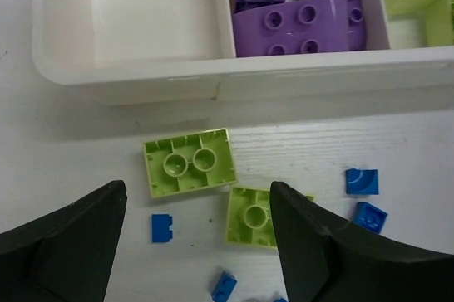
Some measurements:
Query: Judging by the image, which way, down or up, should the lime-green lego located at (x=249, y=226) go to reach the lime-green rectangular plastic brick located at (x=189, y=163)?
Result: up
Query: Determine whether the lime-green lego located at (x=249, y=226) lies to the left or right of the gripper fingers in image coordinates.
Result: right
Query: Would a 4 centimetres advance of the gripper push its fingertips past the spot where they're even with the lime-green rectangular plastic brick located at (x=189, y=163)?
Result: yes
